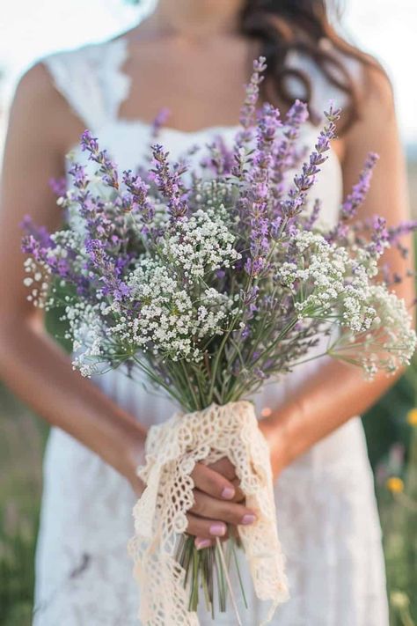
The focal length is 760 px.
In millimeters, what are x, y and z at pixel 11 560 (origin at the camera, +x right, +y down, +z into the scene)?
(-824, 1036, 3189)

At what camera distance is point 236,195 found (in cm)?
122

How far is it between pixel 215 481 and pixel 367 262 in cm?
47

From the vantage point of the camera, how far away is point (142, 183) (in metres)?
1.07

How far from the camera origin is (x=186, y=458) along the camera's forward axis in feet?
4.43

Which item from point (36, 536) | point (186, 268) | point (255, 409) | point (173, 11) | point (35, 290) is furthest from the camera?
point (36, 536)

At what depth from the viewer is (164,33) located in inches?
87.4

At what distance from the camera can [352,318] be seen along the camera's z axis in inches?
42.3

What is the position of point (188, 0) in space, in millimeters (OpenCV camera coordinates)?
(-57, -900, 2193)

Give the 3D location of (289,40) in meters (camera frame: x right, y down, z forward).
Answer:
(0.23, -0.76, 2.12)

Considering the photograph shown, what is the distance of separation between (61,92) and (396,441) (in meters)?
3.19

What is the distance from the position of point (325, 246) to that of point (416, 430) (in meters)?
2.69

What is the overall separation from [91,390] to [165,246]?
735mm

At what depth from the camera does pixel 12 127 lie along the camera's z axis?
196cm

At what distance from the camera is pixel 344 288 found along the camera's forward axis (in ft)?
3.53

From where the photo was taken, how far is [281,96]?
2.02m

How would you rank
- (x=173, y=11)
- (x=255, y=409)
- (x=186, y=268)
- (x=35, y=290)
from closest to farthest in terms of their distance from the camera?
(x=186, y=268)
(x=35, y=290)
(x=255, y=409)
(x=173, y=11)

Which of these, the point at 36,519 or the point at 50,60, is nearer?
the point at 50,60

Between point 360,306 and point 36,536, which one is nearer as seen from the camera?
point 360,306

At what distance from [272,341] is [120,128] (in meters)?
0.92

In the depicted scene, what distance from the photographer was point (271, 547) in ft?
4.45

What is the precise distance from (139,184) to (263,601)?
1141 millimetres

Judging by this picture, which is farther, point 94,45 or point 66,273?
point 94,45
